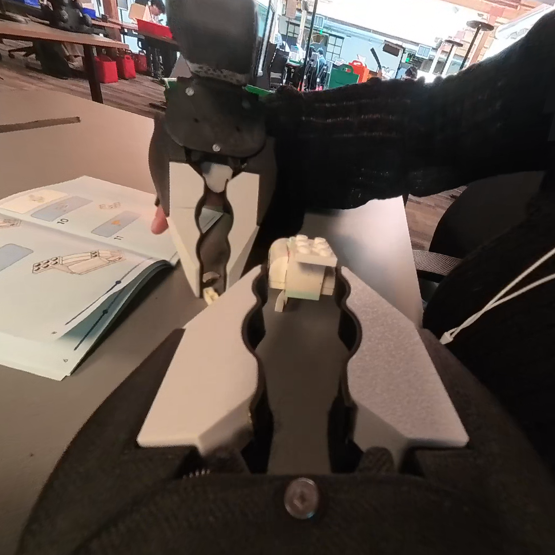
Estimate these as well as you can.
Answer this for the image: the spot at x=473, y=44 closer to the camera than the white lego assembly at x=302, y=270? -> Nope
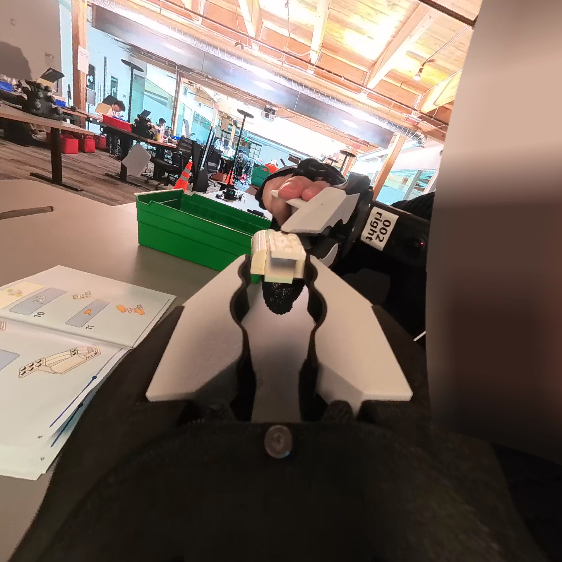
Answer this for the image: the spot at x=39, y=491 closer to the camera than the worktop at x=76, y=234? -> Yep
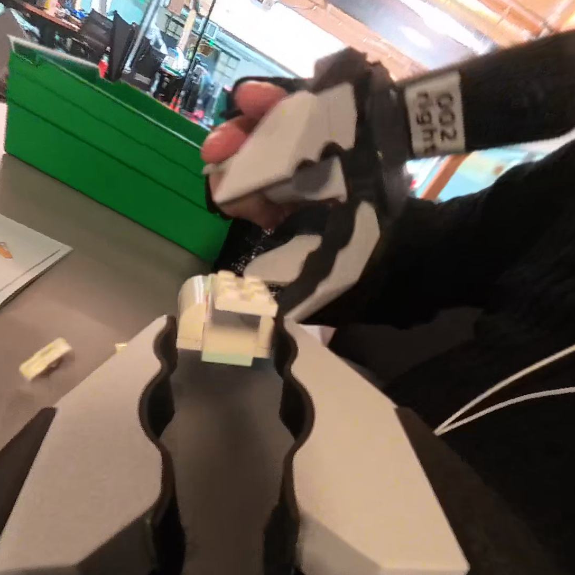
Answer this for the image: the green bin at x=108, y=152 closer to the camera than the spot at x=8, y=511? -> Nope
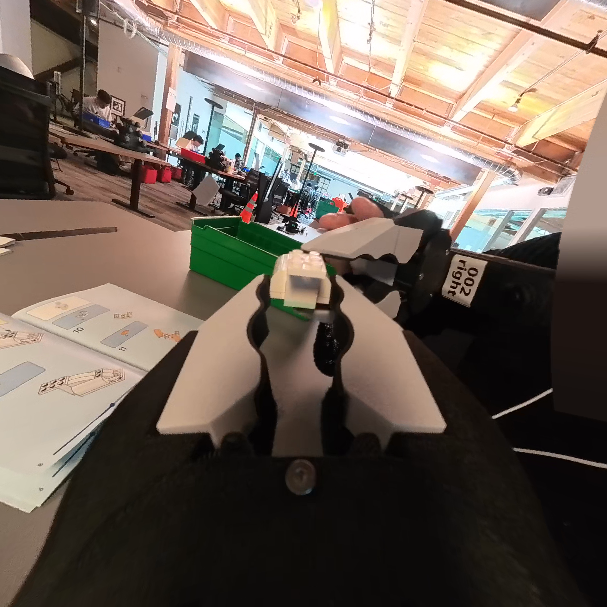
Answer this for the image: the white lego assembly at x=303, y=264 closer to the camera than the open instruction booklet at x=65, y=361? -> Yep
